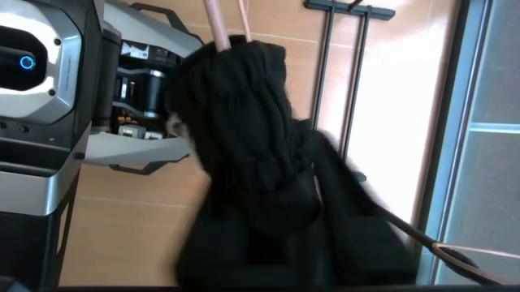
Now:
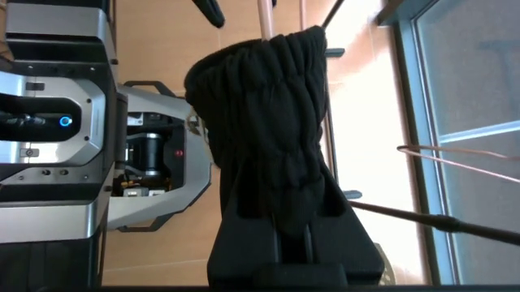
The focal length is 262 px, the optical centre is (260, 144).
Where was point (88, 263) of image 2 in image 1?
[45, 242]
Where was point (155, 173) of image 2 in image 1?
[155, 115]
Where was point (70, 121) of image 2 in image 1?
[33, 63]
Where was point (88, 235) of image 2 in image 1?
[46, 212]
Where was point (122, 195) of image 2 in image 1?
[117, 132]
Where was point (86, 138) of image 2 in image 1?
[52, 92]
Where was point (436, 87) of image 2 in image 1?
[487, 79]
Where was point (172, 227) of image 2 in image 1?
[167, 170]
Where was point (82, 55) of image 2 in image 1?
out of view
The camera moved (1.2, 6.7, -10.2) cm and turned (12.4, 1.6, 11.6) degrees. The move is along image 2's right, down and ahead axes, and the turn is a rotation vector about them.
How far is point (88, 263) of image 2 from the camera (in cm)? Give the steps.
Match in image 1: (45, 242)
Lens distortion: small
With the camera's turn undone = (45, 242) rotated by (-12.4, -1.6, -11.6) degrees = (36, 369)
Parallax in y = 369 - 263 = 106 px
Pixels from centre = 369 - 144 = 225 px
Depth = (focal length * move down - pixels from centre * move ahead) / parallax = (262 * 6.7 - 225 * (-10.2)) / 106 = (1755.4 - (-2295)) / 106 = 4050.4 / 106 = 38.2 cm
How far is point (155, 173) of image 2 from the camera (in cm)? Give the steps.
Match in image 1: (155, 115)
Lens distortion: small
With the camera's turn undone = (155, 115) rotated by (-12.4, -1.6, -11.6) degrees = (148, 195)
Parallax in y = 195 - 173 = 22 px
Pixels from centre = 195 - 144 = 51 px
Depth = (focal length * move down - pixels from centre * move ahead) / parallax = (262 * 6.7 - 51 * (-10.2)) / 22 = (1755.4 - (-520.2)) / 22 = 2275.6 / 22 = 103.4 cm
